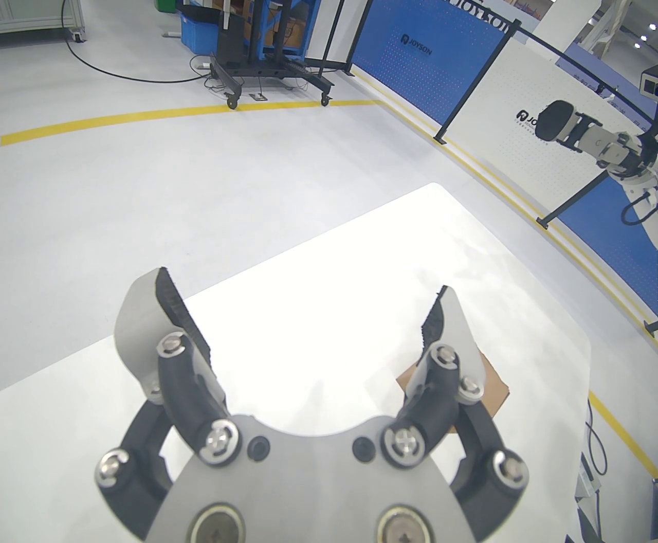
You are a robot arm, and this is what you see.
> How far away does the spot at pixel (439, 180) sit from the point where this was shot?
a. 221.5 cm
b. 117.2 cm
a
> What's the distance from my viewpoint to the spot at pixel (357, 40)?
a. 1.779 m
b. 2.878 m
b
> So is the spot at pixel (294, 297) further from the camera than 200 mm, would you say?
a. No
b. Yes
b
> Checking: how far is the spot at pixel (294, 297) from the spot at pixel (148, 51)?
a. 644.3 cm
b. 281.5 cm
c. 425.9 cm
b
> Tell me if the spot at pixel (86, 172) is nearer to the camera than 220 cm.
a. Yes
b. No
a
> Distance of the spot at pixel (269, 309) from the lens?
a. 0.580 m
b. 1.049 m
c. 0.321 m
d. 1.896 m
c
